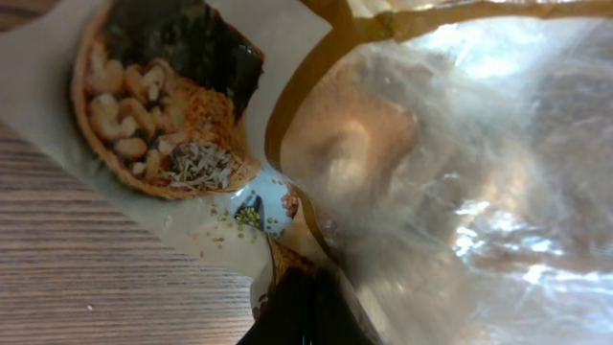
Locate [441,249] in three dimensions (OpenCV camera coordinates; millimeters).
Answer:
(54, 31, 124)

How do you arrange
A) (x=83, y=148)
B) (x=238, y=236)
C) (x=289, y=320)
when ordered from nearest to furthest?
(x=289, y=320) < (x=83, y=148) < (x=238, y=236)

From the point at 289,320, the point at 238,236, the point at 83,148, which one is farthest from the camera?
the point at 238,236

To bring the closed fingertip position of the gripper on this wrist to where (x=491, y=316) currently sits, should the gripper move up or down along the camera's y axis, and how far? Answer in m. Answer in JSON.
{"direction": "down", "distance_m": 0.034}

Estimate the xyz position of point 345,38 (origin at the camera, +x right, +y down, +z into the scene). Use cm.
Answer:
(1.1, -3.8, 8.8)

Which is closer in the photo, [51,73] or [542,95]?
[51,73]

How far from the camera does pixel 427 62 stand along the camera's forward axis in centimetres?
9.6

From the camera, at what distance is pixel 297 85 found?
9.2cm

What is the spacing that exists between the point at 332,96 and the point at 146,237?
7.2 centimetres

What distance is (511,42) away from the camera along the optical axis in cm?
9.4

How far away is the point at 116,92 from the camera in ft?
0.267

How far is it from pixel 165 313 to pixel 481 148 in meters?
0.131

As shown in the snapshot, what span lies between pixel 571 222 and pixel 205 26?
0.497 feet

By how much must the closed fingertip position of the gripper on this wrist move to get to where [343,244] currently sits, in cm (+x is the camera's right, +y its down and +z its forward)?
(1.5, -0.7, 2.2)

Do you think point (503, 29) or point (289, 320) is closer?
point (289, 320)

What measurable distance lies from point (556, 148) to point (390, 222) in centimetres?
6.5

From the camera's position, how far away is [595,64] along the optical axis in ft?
0.319

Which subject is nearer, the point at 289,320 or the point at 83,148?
the point at 289,320

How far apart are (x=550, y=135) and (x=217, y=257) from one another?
127 millimetres

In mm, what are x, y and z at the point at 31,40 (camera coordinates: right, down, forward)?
(-65, -31, 72)

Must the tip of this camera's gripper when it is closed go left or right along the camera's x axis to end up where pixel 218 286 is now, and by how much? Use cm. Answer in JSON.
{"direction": "left", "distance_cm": 3.1}

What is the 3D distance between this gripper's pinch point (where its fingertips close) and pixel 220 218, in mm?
37

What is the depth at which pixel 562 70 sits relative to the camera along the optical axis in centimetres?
9.9

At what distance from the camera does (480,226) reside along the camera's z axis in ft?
0.399

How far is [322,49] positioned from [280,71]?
0.044ft

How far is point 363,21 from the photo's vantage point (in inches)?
3.42

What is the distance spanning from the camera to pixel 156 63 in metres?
0.080
